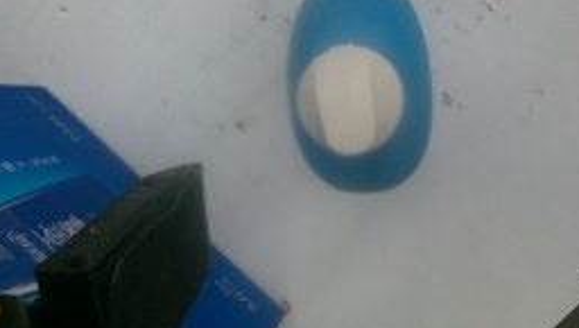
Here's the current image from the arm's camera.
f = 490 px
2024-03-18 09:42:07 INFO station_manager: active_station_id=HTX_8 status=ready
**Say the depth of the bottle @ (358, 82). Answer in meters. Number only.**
0.140

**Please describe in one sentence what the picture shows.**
The picture shows a blue, rounded object with a white circular part on a pale, marked surface, with a blue printed package and a dark gripper finger at the lower left.

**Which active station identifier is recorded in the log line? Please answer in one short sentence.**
The active station identifier is HTX_8.

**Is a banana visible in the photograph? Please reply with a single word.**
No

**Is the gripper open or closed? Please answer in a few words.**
The gripper appears open.

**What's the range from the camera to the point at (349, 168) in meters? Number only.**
0.158

